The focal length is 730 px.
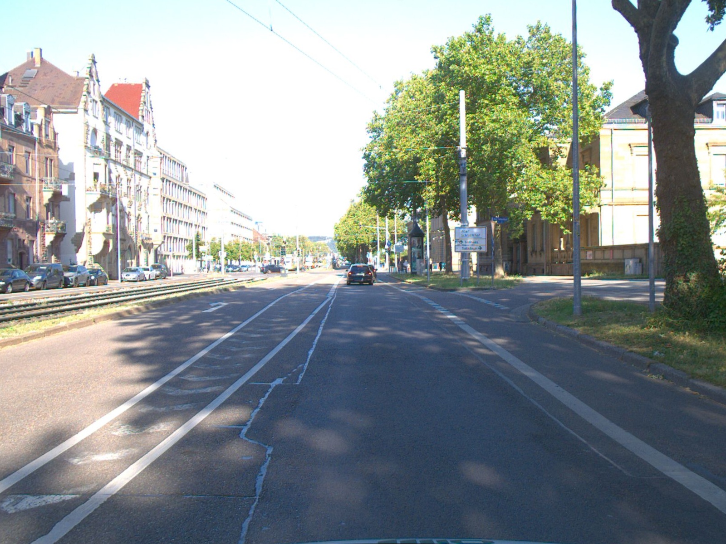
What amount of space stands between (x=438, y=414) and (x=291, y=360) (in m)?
4.29

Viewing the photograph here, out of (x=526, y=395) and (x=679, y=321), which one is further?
(x=679, y=321)

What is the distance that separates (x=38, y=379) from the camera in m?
9.57

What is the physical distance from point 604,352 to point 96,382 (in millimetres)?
8286

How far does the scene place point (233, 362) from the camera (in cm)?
1124

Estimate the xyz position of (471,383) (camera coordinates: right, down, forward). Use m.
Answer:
(1.41, 1.38, 9.43)

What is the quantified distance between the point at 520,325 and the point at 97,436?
12.0 m

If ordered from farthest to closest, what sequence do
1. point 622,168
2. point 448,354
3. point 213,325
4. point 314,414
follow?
point 622,168 > point 213,325 > point 448,354 > point 314,414

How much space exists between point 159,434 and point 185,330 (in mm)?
9706

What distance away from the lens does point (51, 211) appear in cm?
6432

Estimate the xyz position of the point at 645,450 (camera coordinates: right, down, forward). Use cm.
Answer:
(244, 147, 623)

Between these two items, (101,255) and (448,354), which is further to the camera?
(101,255)

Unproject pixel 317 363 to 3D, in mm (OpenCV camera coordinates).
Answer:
(-681, 1321, 11178)

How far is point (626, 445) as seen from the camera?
6.42m

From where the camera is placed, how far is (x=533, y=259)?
57873 millimetres

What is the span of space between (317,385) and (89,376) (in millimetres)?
3052

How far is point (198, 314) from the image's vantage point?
2050cm

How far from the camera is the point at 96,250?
74130 millimetres

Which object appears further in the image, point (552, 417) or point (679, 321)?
point (679, 321)

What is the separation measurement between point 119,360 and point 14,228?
51.9 meters

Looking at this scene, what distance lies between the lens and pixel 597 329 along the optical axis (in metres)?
14.6

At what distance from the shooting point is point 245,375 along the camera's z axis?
9.96 metres

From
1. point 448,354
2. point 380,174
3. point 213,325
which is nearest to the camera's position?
point 448,354
